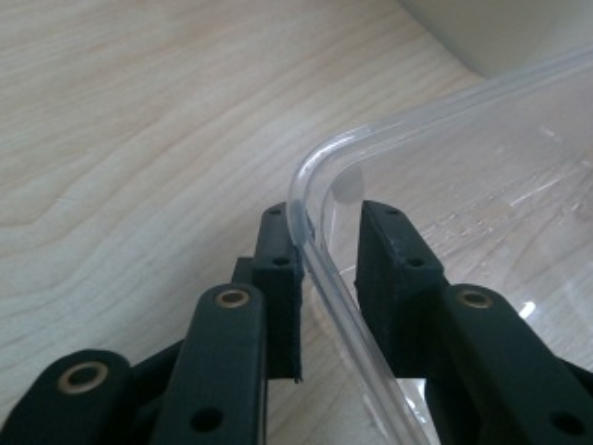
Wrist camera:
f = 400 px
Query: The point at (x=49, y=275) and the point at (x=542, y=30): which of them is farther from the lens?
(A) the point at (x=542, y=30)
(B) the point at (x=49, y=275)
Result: A
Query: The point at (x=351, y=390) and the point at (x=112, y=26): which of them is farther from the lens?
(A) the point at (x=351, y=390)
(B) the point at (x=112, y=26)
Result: B
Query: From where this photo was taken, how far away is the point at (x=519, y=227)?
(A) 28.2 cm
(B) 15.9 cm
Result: B
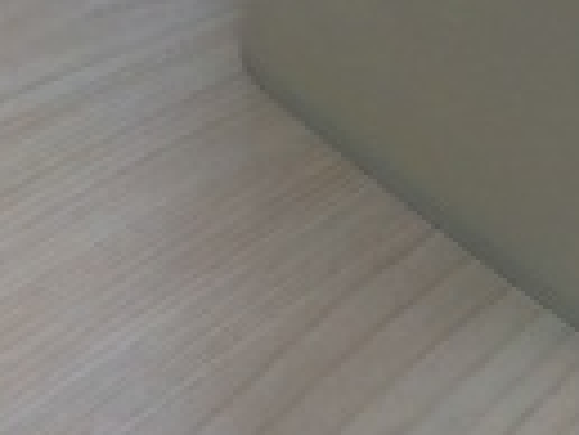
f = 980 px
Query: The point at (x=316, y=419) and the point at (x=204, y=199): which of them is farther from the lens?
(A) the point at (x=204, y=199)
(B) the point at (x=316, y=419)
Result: A
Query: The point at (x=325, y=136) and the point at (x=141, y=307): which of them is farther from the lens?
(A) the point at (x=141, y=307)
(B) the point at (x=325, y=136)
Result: B
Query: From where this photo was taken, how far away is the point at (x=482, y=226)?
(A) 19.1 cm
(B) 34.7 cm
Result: A
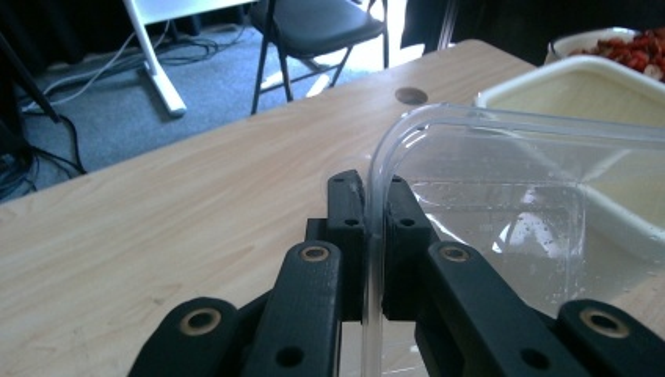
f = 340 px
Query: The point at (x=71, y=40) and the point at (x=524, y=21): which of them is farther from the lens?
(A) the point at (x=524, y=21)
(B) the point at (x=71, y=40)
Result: B
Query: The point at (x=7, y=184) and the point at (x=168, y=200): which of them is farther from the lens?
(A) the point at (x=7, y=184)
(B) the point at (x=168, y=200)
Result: A
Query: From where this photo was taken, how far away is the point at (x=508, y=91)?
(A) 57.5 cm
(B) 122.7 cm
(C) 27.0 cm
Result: C
